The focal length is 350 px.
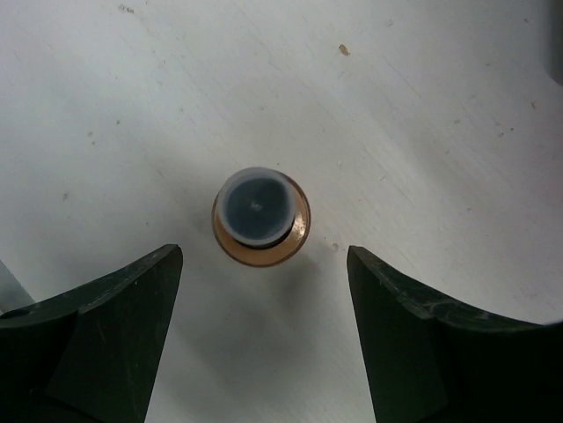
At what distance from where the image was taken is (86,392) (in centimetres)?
7.8

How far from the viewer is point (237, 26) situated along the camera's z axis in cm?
18.3

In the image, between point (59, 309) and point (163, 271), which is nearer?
point (59, 309)

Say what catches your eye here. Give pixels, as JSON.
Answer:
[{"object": "dark cap", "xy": [259, 216]}]

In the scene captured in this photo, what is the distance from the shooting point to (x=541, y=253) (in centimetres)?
17.7

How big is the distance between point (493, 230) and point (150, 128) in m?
0.185

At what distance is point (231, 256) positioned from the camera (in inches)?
6.80

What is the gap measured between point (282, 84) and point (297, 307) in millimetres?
115

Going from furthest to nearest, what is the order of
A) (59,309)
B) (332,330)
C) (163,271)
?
(332,330) → (163,271) → (59,309)

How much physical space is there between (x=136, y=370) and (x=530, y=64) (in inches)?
9.25

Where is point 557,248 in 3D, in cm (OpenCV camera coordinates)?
(14.7, 1.7, 17.7)

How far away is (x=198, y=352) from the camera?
0.563 feet

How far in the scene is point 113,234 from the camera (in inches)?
6.90

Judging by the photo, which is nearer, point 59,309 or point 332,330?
point 59,309

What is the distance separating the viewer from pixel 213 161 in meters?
0.178

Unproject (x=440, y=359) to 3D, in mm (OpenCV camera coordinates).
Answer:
(32, 28, 65)

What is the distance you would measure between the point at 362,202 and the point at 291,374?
0.094 metres

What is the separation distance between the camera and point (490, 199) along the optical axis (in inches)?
7.03
